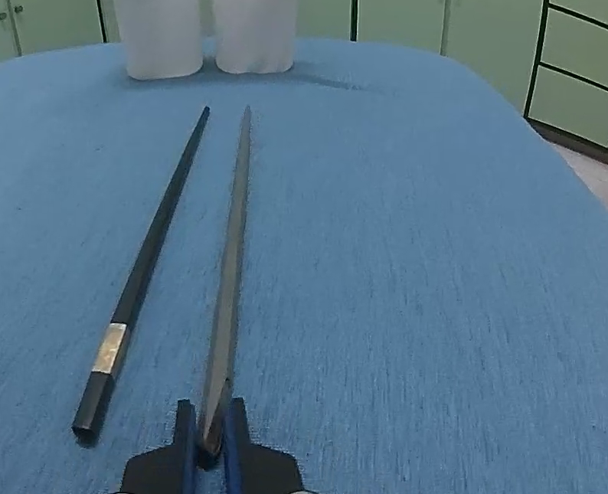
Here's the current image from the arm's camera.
[request] Estimate the true distance between the white two-part utensil holder at (160, 5) and pixel (576, 366). I need it in cm. Roughly is fine.
[reply] 34
[request] What depth does the camera see the white two-part utensil holder at (160, 5) at? I need it in cm. Roughly is fine.
[reply] 31
[request] Which one's nearer, the blue table cloth at (439, 270) or pixel (542, 94)?
[reply] blue table cloth at (439, 270)
[request] What's the z-distance of pixel (454, 14) from the camera? I need it in cm. Roughly is fine.
[reply] 154
[request] Pixel (573, 31): less than 80 centimeters from camera? Answer yes or no.
[reply] No.
